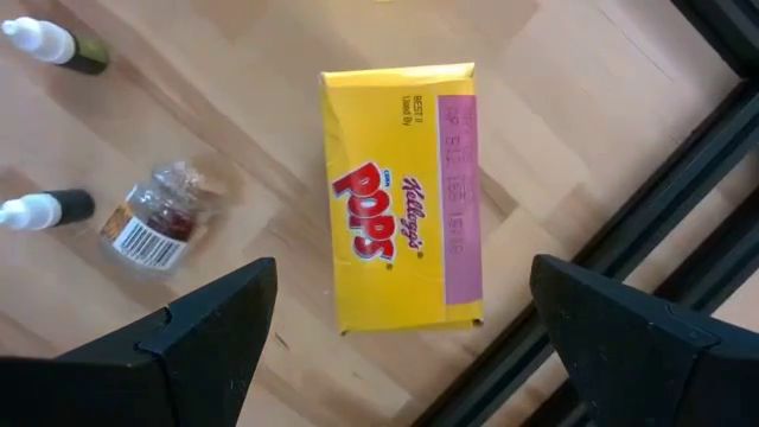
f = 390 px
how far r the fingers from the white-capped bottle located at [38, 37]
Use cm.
19.5 cm.

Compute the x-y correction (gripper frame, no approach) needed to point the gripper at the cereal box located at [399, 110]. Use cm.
Left 0.5 cm, up 4.5 cm.

